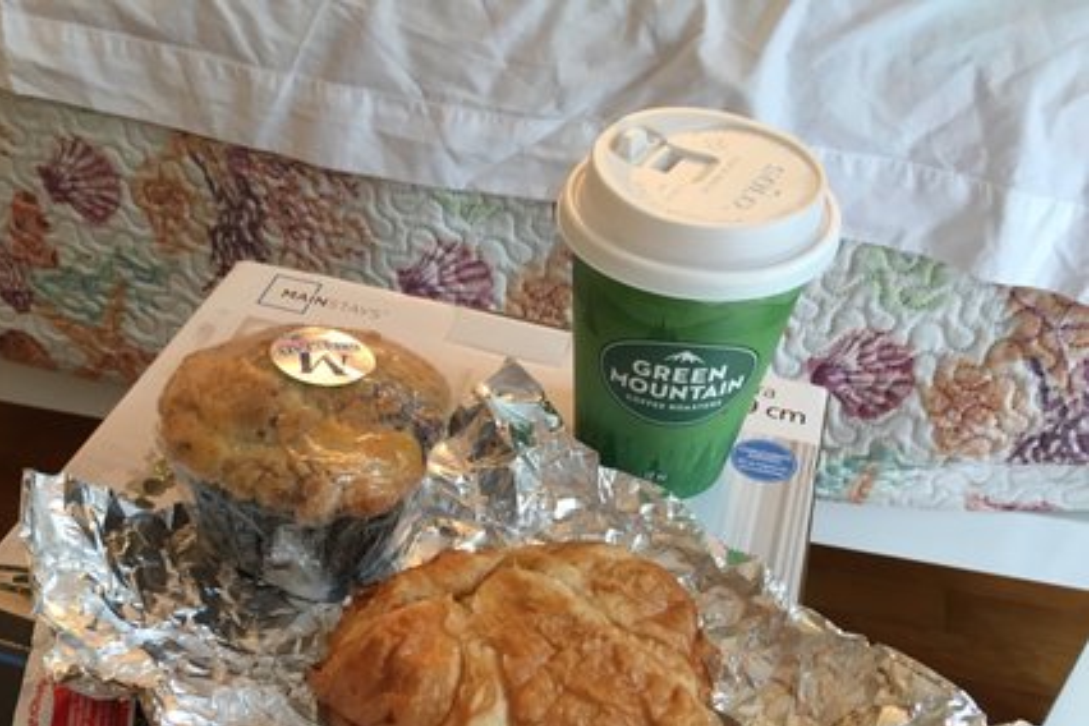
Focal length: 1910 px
The white plastic lid seen at <701, 205> is bigger or the paper coffee cup seen at <686, 282> is bigger?
(A) the paper coffee cup (B) the white plastic lid

A

What width must the gripper clear to close on the blueberry muffin?
(A) 2 inches (B) 4 inches

B

Estimate the paper coffee cup seen at <686, 282>'s real width, not how big it looks in the image.
(A) 3 inches (B) 2 inches (C) 5 inches

A

Range to the blueberry muffin?
(A) 7 inches (B) 24 inches (C) 16 inches (D) 10 inches

B

